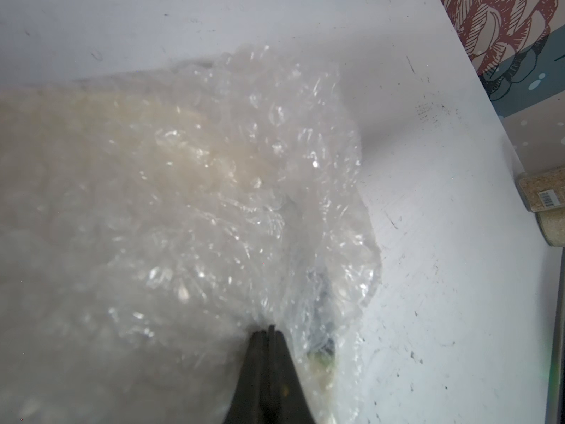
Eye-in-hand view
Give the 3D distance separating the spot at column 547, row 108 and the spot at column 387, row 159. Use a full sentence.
As the crow flies, the spot at column 547, row 108 to the spot at column 387, row 159 is 0.450 meters.

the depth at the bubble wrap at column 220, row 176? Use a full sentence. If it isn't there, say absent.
The distance between the camera and the bubble wrap at column 220, row 176 comes out to 0.092 meters.

